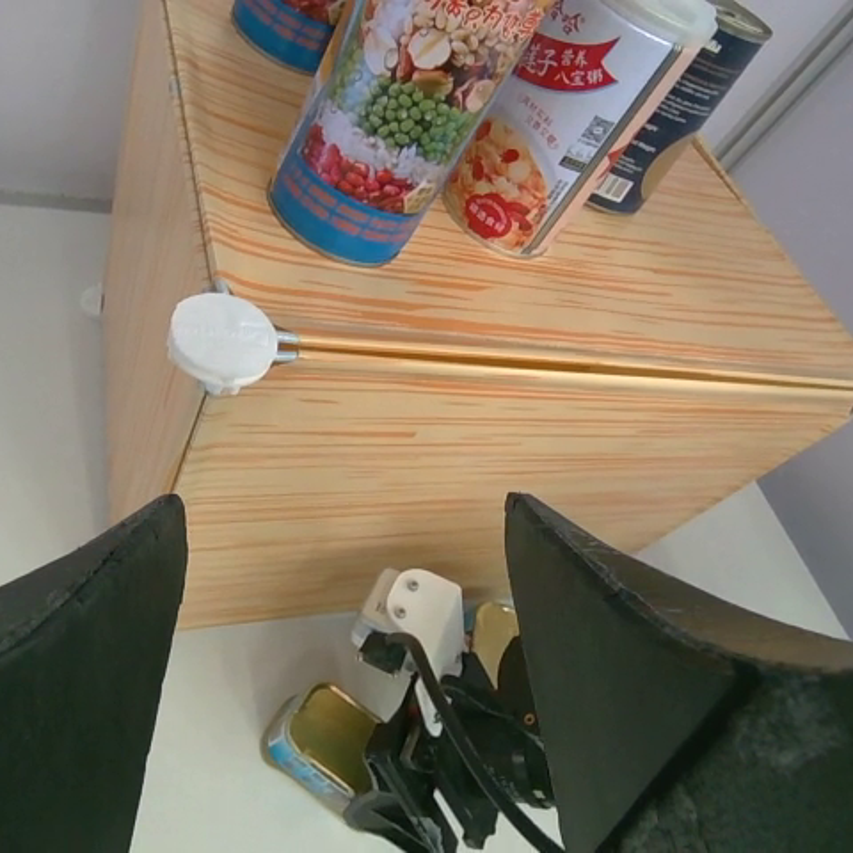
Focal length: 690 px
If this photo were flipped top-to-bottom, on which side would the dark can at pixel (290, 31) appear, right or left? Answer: left
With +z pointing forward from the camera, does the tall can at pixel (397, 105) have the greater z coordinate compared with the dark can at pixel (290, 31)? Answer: no
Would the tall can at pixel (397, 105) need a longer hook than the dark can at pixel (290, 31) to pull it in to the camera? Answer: no
